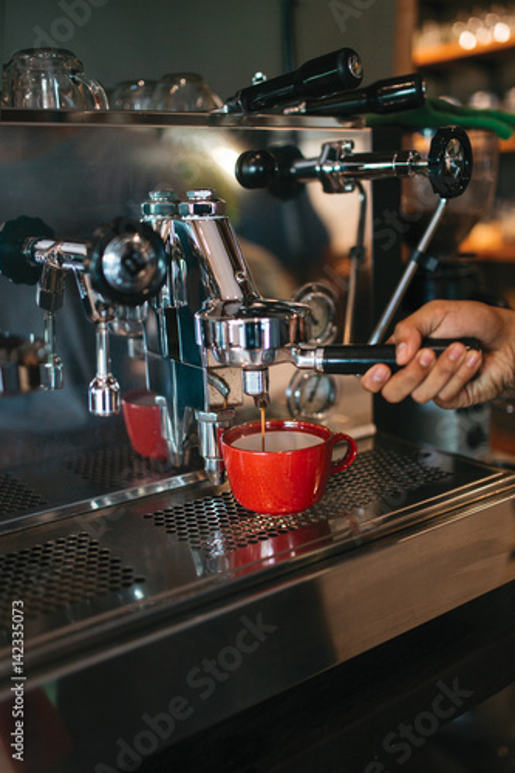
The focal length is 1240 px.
**Question:** Where along the depth axis is the machine lever at (302,82), counting from the camera (cm)? Round it.
**Answer:** Around 99 cm.

**Question:** what depth is the portafilter handle at (364,356) at
(Unit: cm) Round it.
**Answer:** Around 98 cm.

**Question:** distance camera the red espresso cup at (282,464)
(Unit: cm) Round it.
**Answer:** Around 94 cm.

